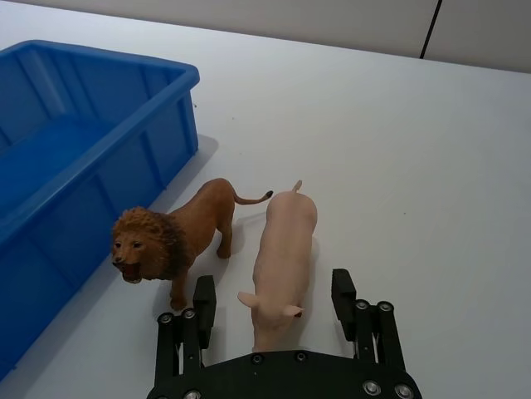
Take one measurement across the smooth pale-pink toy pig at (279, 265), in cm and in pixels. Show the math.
Physical size ≈ 3.0 cm
Endpoints: (255, 261), (310, 272)
Apparent size = sqrt((310 - 255)^2 + (272 - 261)^2) = 56 px
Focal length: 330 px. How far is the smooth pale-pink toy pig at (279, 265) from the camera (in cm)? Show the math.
Depth = focal length * physical size / apparent size = 330 * 3.0 / 56 = 17.7 cm
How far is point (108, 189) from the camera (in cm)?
19.8
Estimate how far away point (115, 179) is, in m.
0.202
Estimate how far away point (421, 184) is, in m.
0.263
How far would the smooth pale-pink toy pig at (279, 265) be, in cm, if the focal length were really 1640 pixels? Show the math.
Depth = focal length * physical size / apparent size = 1640 * 3.0 / 56 = 87.9 cm
